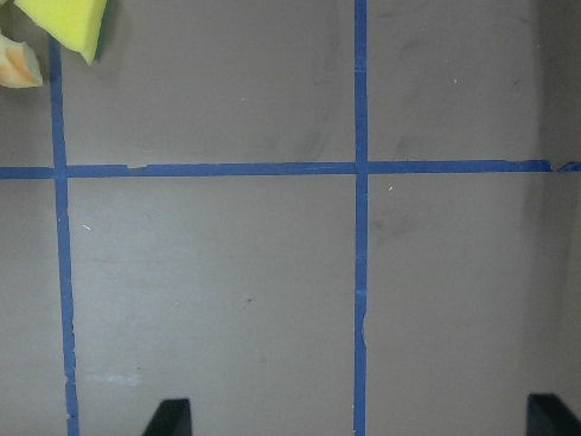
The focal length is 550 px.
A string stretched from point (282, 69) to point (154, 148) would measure 12.1 centimetres.
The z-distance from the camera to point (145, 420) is 47.7 centimetres.
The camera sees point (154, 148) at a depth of 44.7 centimetres.
